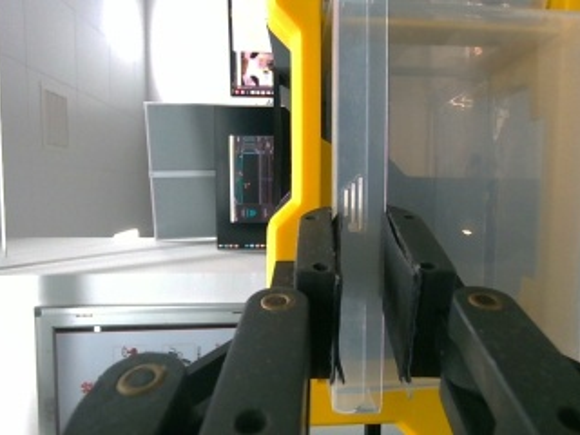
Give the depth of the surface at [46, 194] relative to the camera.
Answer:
256 cm
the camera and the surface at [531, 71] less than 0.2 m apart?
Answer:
Yes
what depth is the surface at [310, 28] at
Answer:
12 cm
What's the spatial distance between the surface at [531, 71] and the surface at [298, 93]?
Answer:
7 cm
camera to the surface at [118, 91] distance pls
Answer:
327 cm
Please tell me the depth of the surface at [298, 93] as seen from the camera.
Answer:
12 cm
